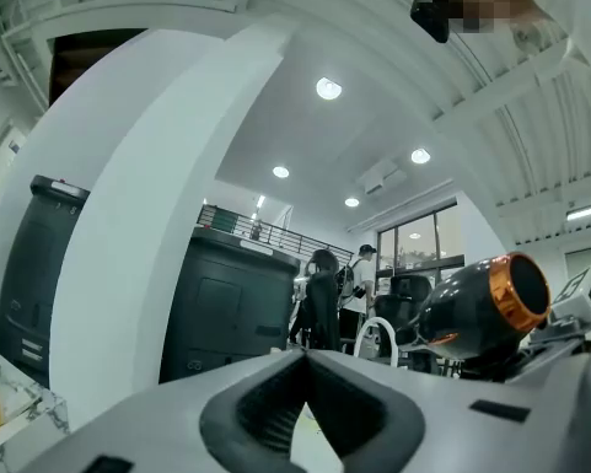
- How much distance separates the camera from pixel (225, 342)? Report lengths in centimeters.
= 57
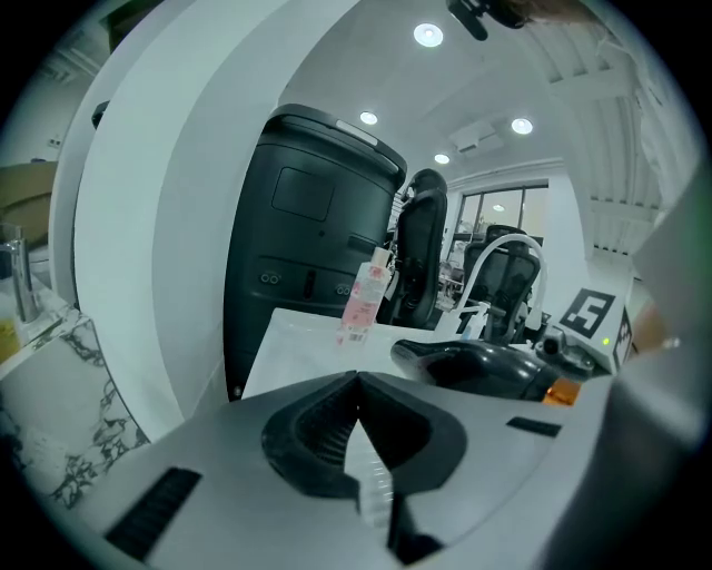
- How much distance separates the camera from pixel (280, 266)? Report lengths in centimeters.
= 44
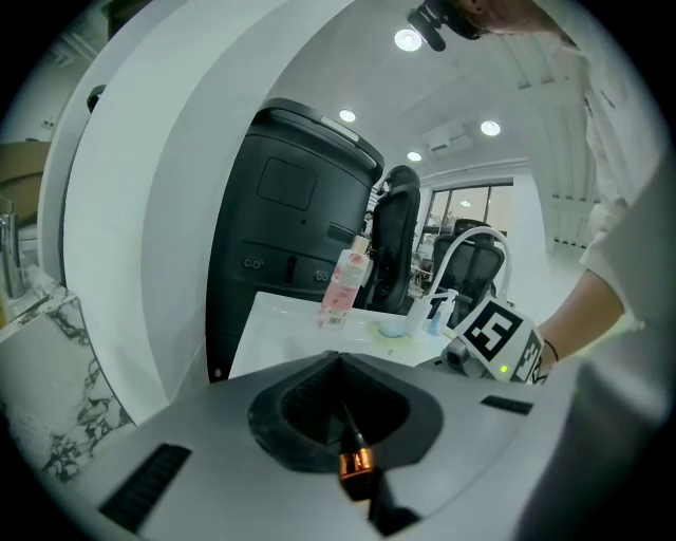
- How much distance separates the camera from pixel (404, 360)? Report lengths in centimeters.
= 34
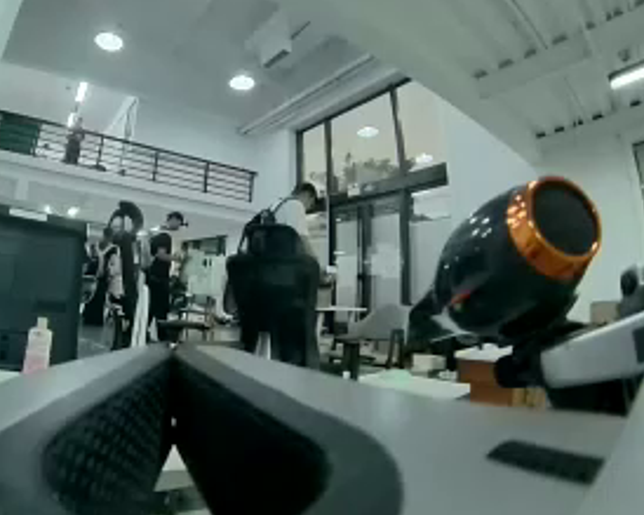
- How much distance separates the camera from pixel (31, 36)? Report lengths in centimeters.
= 348
